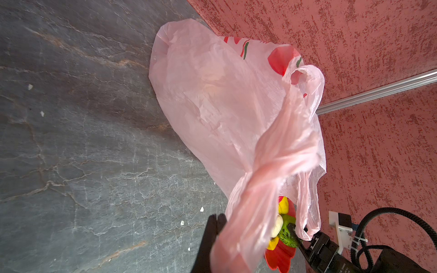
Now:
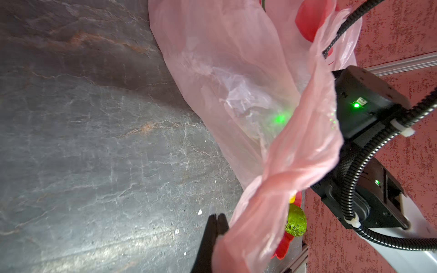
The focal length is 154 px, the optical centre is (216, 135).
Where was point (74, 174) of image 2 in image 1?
[109, 150]
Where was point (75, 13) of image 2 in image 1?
[124, 48]
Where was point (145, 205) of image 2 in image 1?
[157, 189]
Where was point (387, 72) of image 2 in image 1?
[343, 106]
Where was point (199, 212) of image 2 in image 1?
[201, 209]
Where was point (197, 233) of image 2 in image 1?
[200, 230]
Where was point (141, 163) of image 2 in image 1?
[156, 153]
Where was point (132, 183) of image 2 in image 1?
[148, 167]
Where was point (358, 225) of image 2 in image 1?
moved
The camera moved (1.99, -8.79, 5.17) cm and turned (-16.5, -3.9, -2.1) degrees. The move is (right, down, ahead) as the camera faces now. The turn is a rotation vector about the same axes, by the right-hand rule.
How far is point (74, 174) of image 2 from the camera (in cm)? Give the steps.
Same point in image 1: (109, 150)
Lens distortion: small
Corrected for the turn = (109, 150) rotated by (16.5, 3.9, 2.1) degrees = (123, 102)
Shift in y = 102 - 174 = -72 px
Pixels from centre = 102 - 135 = -33 px
Depth = (focal length * move down - pixels from centre * move ahead) / shift = (154 * (-8.79) - (-33) * 5.17) / (-72) = (-1353.66 - (-170.61)) / (-72) = -1183.05 / (-72) = 16.4 cm
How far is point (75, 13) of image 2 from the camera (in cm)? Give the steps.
Same point in image 1: (124, 48)
Lens distortion: small, but non-square pixels can throw off triangulation
Estimated depth ~ 16.6 cm
